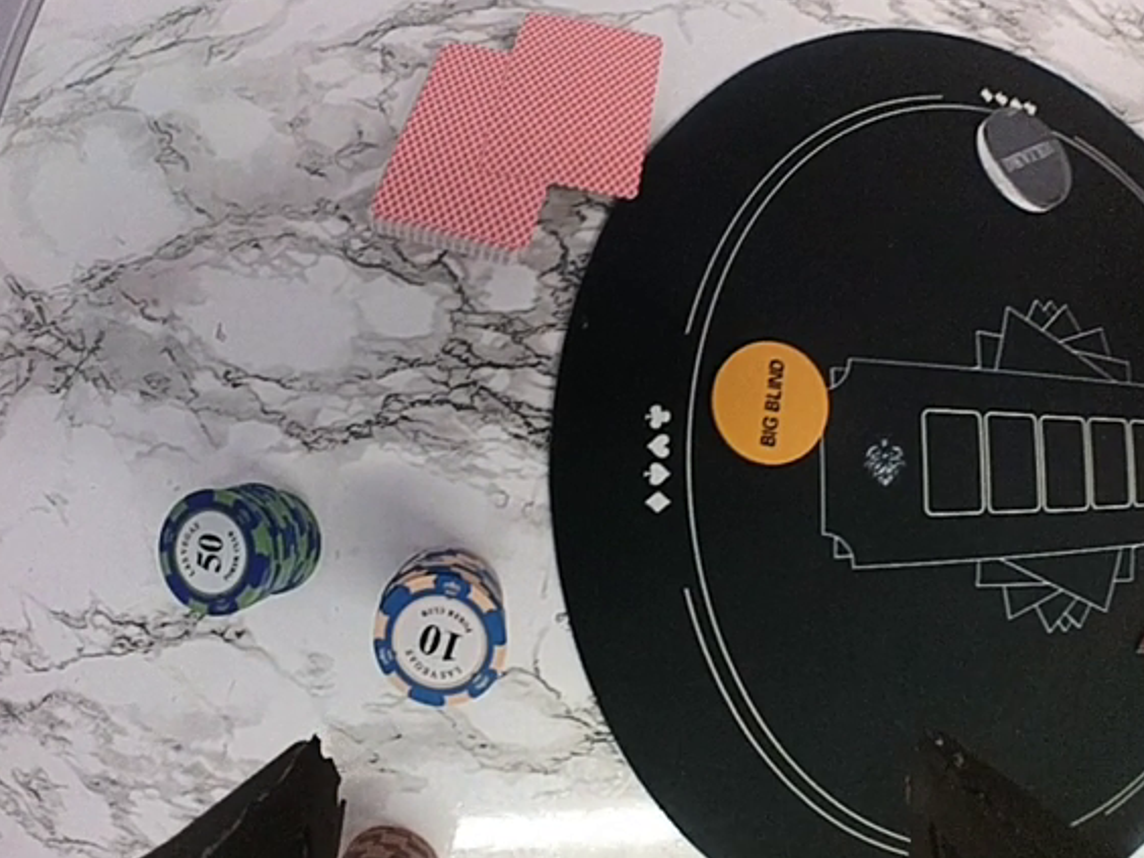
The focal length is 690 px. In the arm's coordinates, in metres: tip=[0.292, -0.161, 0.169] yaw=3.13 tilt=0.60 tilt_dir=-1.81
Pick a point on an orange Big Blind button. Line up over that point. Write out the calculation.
Orange Big Blind button: pixel (771, 392)
Going straight down, the gripper lands at: (559, 637)
Offset right in the picture: about 0.083 m
Offset up in the picture: about 0.093 m
Picture right, in the arm's axes = (cos(yaw), sin(yaw)) = (cos(3.13), sin(3.13)) = (-1.000, 0.012)
Picture up, in the arm's axes = (-sin(yaw), cos(yaw)) = (-0.012, -1.000)
Move = offset right * picture right + offset up * picture up = 0.083 * (-1.000, 0.012) + 0.093 * (-0.012, -1.000) = (-0.084, -0.092) m
Target = tip + move = (0.292, -0.161) + (-0.084, -0.092) = (0.208, -0.253) m
Distance to move = sqrt((-0.084)^2 + (-0.092)^2) = 0.125 m
Lined up before moving (within 0.02 m)? 0.125 >= 0.02, so no
